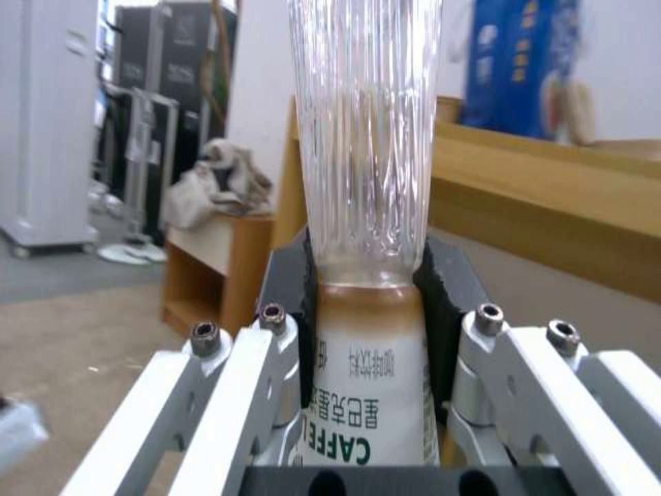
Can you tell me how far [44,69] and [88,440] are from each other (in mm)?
1381

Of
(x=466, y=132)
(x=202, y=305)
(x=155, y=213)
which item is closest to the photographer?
(x=466, y=132)

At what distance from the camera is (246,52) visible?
1717 millimetres

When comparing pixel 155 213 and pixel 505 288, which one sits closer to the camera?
pixel 505 288

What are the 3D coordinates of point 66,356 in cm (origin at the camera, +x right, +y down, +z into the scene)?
(-89.0, 27.0, 112.7)

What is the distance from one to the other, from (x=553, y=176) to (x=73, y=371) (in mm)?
1442

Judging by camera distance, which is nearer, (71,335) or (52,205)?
(71,335)

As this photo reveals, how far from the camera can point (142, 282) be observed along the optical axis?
1713 mm

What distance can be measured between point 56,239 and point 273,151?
3.821 feet

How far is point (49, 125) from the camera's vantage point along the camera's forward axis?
1.594 m

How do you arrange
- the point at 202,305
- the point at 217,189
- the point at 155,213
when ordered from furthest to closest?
the point at 155,213 → the point at 202,305 → the point at 217,189

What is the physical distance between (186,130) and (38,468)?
2.000m

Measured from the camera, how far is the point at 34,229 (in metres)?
1.617

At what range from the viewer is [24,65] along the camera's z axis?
151.0cm

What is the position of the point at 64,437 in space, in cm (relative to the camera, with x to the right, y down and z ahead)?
(-68.7, 36.3, 86.4)

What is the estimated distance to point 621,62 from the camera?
1004 millimetres

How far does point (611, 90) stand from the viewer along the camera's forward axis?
101.6cm

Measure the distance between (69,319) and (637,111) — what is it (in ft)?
6.655

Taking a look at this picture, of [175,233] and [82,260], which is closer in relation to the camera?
[175,233]

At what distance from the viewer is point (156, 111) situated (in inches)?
81.35

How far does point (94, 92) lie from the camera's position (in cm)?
170.3

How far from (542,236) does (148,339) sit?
1.448m

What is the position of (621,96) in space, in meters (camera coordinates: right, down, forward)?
(0.876, -0.347, 1.005)
